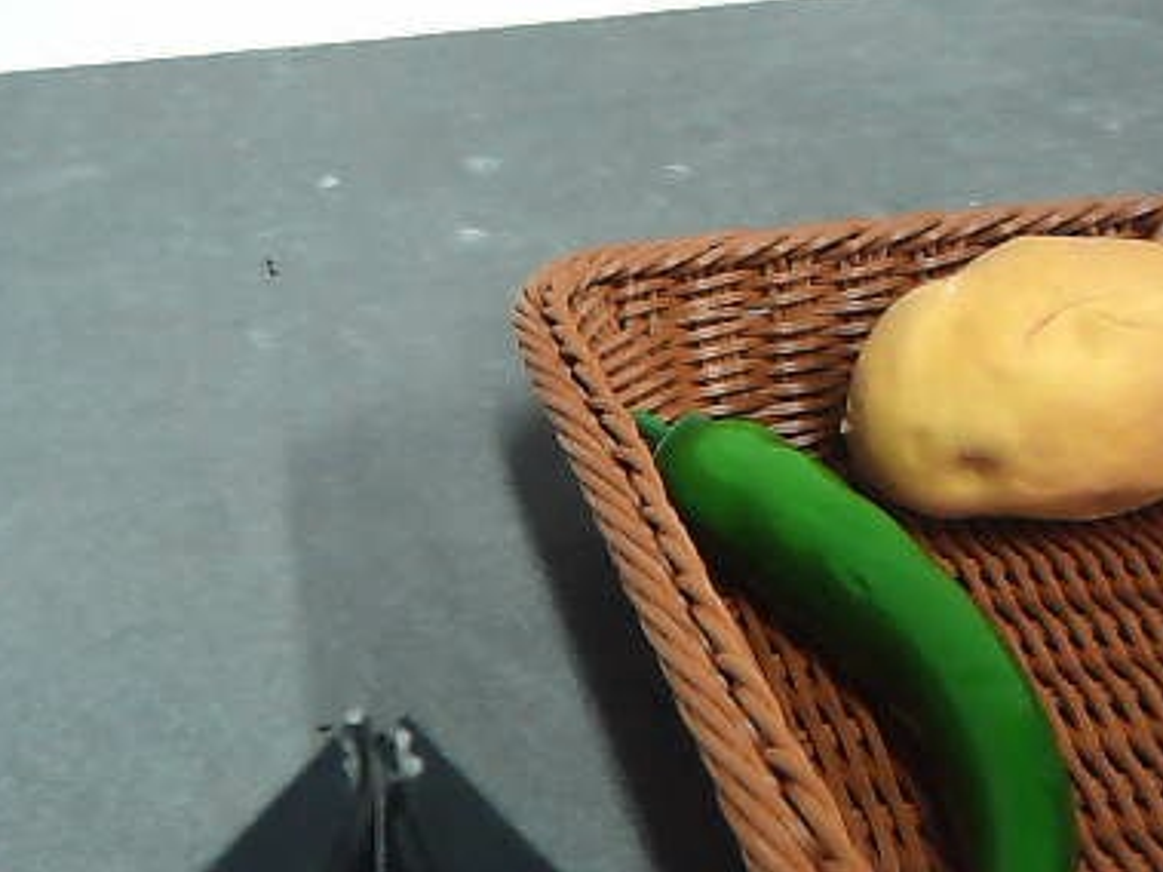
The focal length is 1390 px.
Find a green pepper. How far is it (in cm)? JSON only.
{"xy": [894, 649], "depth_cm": 26.3}
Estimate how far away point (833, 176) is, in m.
0.526
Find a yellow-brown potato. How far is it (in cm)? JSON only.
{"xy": [1060, 376], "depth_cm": 29.2}
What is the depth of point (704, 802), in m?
0.276
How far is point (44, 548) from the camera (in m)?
0.361
